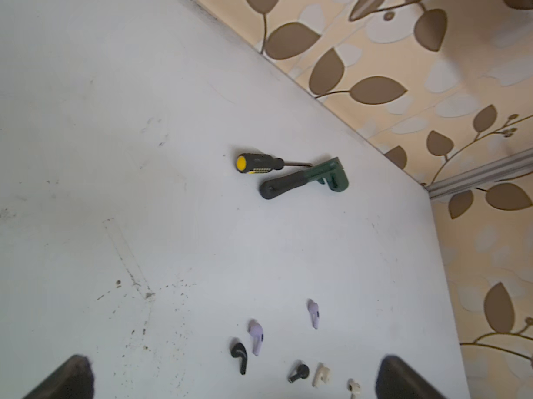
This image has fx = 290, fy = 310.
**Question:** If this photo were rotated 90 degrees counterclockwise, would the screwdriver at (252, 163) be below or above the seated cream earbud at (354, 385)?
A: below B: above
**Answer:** A: below

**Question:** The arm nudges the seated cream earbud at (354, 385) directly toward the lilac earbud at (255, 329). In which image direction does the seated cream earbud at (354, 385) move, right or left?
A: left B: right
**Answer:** A: left

